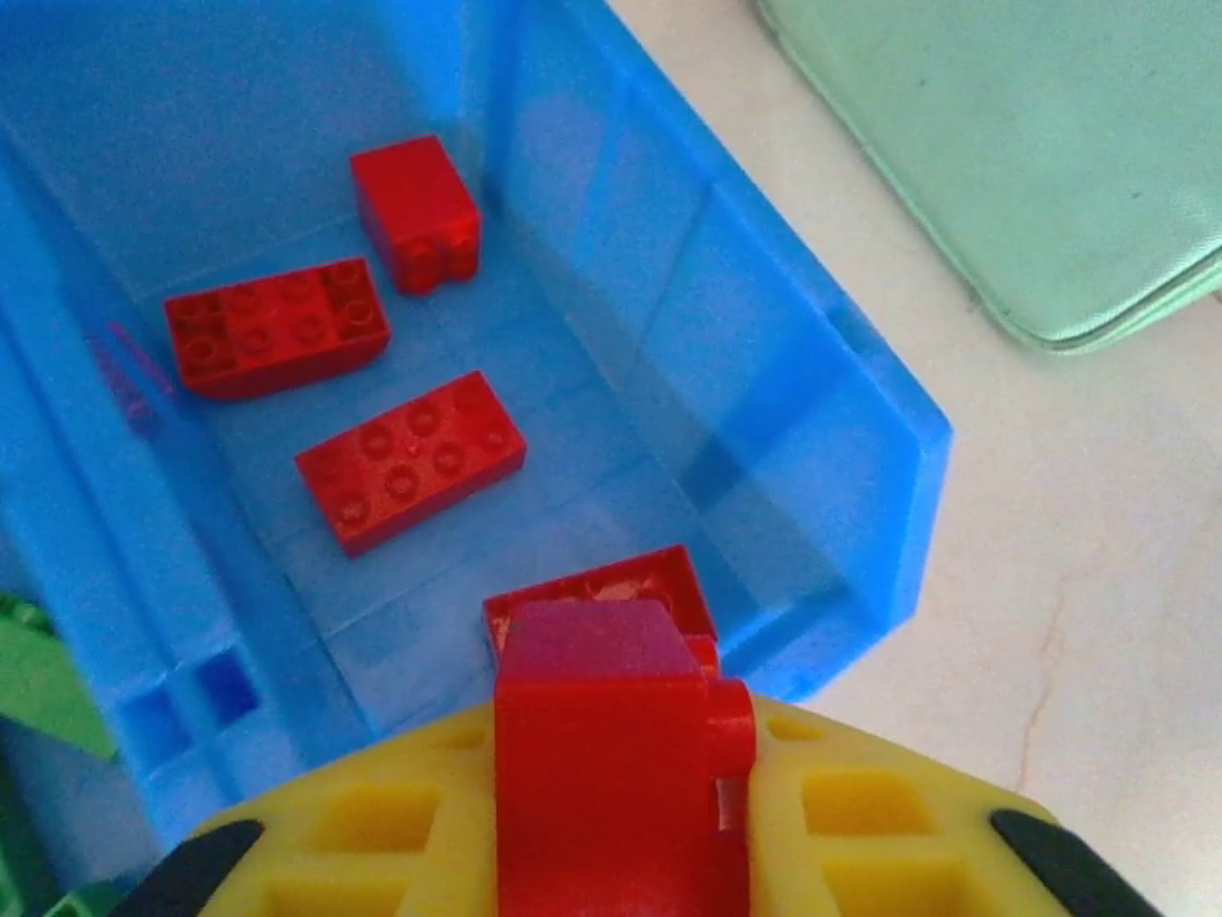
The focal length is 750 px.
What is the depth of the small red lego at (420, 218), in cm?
25.0
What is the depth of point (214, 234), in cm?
24.4
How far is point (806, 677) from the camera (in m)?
0.194
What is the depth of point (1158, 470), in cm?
31.1
